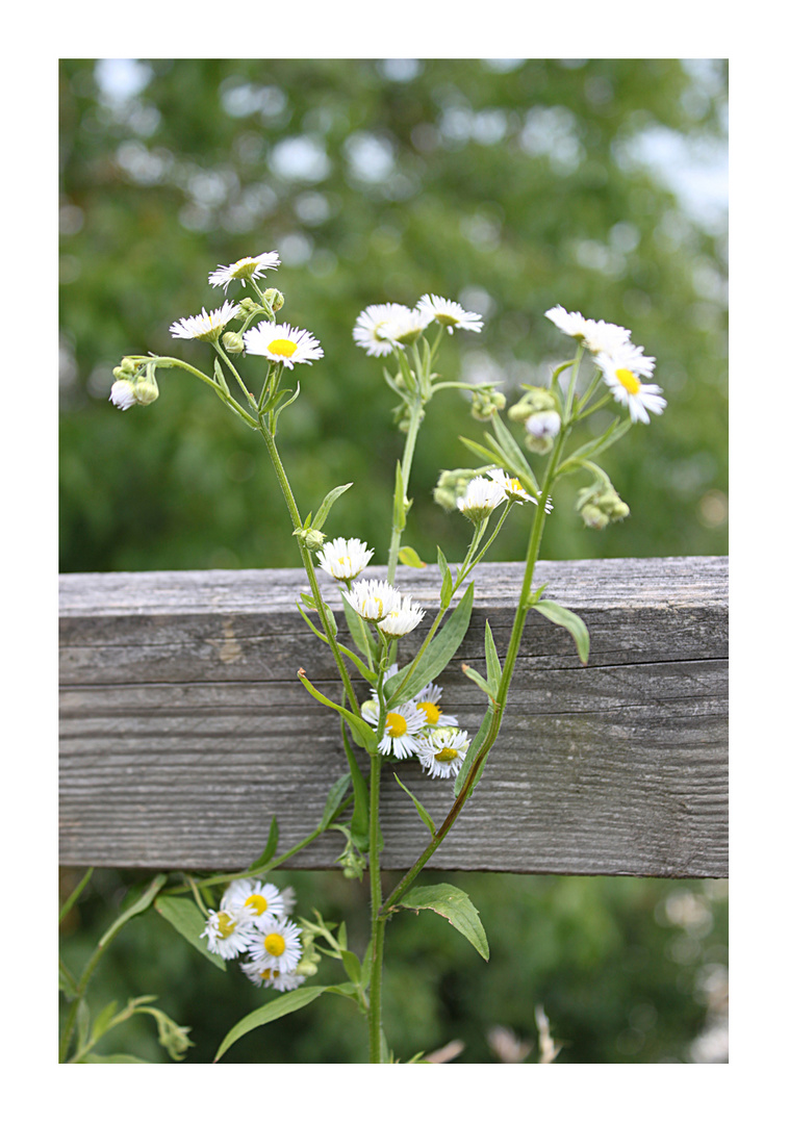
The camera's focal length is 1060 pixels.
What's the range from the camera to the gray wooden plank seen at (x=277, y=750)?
Its depth is about 52.0 cm.

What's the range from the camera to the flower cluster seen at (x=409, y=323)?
Its depth is about 44.1 cm.

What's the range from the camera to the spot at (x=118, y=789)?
Its depth is about 54.6 cm.

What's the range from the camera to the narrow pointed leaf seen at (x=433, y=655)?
Its depth is about 44.1 cm.

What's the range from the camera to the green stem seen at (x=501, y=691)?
Its depth is about 40.8 cm.

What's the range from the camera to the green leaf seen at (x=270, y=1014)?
Its depth is about 44.5 cm.

